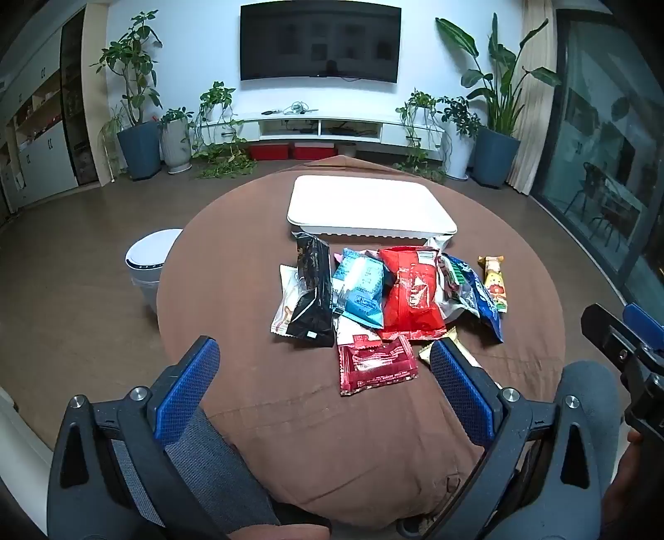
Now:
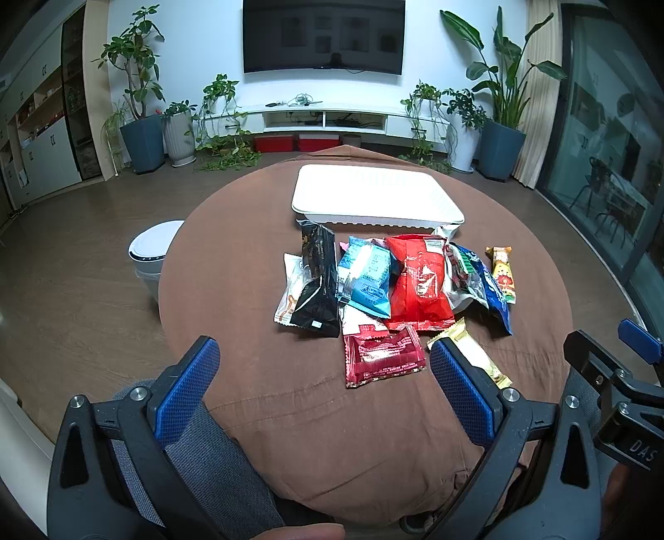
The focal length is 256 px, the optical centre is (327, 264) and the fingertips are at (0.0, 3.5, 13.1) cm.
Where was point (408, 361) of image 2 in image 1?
[400, 370]
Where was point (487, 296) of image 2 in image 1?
[478, 306]
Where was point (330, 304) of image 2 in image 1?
[325, 315]
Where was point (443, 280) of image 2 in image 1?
[435, 291]
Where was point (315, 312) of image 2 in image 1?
[310, 322]
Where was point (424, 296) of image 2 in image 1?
[416, 306]
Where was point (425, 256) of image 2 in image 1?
[417, 268]
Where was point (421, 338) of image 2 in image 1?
[413, 347]
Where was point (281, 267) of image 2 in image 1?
[277, 278]
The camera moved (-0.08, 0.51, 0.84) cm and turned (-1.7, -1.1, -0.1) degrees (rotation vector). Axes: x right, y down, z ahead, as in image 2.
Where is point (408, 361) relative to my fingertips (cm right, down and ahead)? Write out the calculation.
Same point in image 1: (400, 370)
Lens distortion: small
Corrected for the turn = (400, 370) rotated by (1.7, 1.1, 0.1) degrees = (404, 362)
Parallax in x = 404 − 408 = -4 px, too small to triangulate
Depth ≈ 23.1 cm
Right of the camera ≈ 8.0 cm
Down from the camera ≈ 9.5 cm
Offset = (right, down, depth) − fingertips = (8.0, 9.5, 23.1) − (0.0, 3.5, 13.1) = (8.0, 6.0, 10.0) cm
Would the fingertips close on that exact spot? no
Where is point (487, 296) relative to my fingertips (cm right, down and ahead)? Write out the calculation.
Same point in image 1: (478, 306)
Lens distortion: too large to triangulate
Depth ≈ 25.4 cm
Right of the camera ≈ 18.5 cm
Down from the camera ≈ 3.7 cm
Offset = (right, down, depth) − fingertips = (18.5, 3.7, 25.4) − (0.0, 3.5, 13.1) = (18.5, 0.2, 12.3) cm
Would the fingertips close on that exact spot? no
